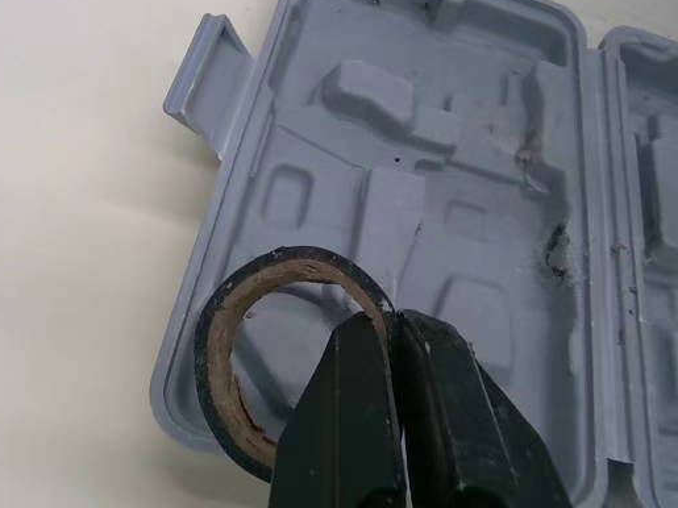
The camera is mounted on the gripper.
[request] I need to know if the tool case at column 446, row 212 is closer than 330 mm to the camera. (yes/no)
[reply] Yes.
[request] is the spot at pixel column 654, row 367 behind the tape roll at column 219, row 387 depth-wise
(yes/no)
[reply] Yes.
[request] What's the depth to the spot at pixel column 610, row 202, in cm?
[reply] 17.5 cm.
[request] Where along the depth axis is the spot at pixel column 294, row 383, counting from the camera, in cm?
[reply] 13.4 cm.
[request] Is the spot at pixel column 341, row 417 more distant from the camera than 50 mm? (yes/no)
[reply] Yes.
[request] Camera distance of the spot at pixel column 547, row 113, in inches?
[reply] 7.6 in.
